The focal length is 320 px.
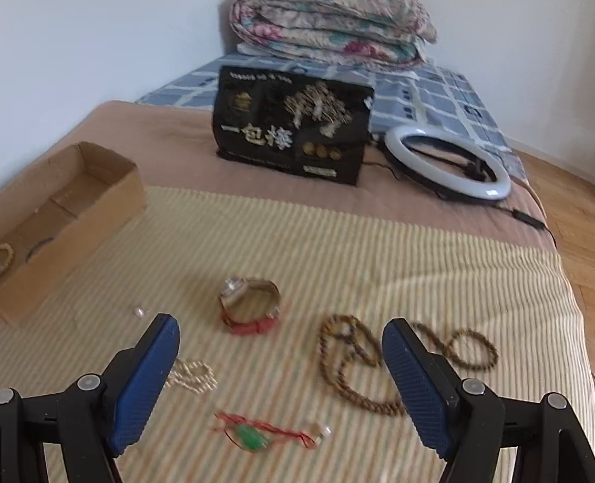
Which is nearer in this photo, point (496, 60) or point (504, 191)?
point (504, 191)

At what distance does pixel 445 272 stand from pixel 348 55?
3.193 ft

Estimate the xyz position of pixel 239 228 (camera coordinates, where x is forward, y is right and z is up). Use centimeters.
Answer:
(39.0, -7.1, 1.6)

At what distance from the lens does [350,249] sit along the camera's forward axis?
1.239 feet

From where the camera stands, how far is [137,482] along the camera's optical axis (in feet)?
0.594

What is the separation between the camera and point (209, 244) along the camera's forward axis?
0.369 m

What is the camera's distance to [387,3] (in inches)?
32.83

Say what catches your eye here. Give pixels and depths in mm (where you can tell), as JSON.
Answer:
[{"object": "pendant", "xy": [253, 436], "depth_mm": 226}, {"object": "ring light", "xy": [448, 163]}]

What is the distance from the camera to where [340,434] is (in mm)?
233

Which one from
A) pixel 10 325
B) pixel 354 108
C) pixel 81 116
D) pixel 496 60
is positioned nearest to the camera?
pixel 10 325

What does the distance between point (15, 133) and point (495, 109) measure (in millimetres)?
1923

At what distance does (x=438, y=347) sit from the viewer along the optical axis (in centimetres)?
29.0

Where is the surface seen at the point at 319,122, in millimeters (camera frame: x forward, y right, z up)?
(439, 33, 170)

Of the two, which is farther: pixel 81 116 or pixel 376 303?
pixel 81 116

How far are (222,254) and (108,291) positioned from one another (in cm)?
13.8

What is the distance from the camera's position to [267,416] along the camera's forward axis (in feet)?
0.787

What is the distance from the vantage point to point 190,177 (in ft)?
1.526

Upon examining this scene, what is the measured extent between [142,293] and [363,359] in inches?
9.18
